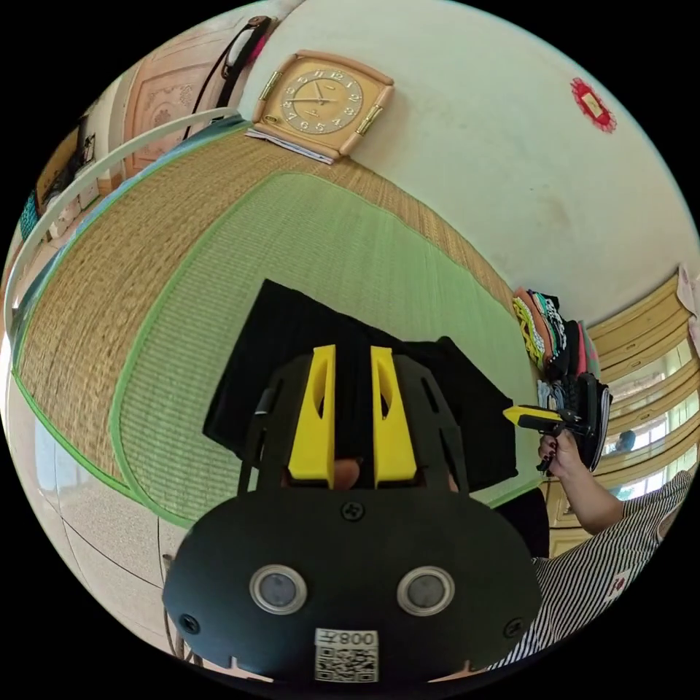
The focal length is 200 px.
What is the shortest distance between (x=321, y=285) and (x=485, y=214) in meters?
0.923

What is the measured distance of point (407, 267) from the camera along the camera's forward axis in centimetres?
48.4

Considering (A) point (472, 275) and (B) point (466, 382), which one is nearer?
(B) point (466, 382)

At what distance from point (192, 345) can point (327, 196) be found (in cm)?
48.9

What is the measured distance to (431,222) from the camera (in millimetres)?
687

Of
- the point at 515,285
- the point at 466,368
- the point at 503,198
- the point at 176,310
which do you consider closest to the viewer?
the point at 176,310

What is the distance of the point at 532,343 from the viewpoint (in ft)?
2.586

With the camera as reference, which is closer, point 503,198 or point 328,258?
point 328,258

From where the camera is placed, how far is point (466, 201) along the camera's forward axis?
0.666m

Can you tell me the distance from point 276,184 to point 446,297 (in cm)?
54.1

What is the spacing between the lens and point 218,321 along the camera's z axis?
0.244m

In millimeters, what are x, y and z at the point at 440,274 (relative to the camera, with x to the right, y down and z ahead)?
(264, -249, 557)

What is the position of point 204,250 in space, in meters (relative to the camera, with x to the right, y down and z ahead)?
(-0.244, -0.175, 0.258)

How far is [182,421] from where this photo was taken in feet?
0.612

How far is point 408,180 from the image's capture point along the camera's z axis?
65.2cm

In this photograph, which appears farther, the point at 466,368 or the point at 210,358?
the point at 466,368

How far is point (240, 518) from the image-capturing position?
0.043 meters

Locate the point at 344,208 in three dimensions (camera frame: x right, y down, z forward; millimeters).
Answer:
(-21, -386, 453)

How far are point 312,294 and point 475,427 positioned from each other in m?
0.433

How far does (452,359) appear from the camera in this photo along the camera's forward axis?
415 mm

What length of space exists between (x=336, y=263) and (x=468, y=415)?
418 mm

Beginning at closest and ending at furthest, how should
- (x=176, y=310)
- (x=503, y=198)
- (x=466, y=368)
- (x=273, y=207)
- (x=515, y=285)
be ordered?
(x=176, y=310) < (x=273, y=207) < (x=466, y=368) < (x=503, y=198) < (x=515, y=285)

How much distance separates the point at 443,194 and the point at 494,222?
0.287m
